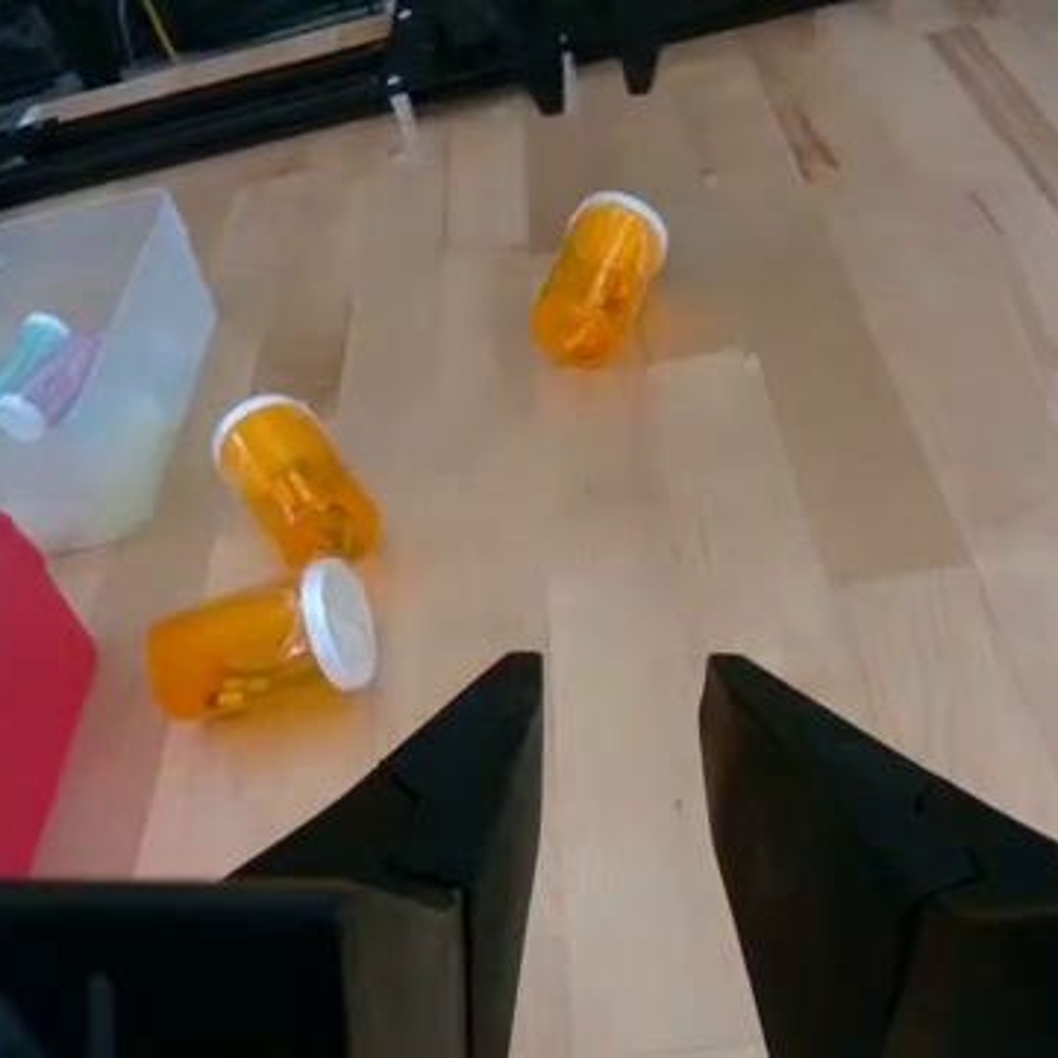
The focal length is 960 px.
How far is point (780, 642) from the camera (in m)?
0.314
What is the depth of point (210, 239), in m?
0.594
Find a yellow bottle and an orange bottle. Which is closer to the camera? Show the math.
Yellow bottle: at (609, 260), depth ≈ 41.9 cm
Orange bottle: at (283, 468), depth ≈ 37.6 cm
Comparison: 37.6 < 41.9
Answer: orange bottle
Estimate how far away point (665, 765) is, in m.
0.294
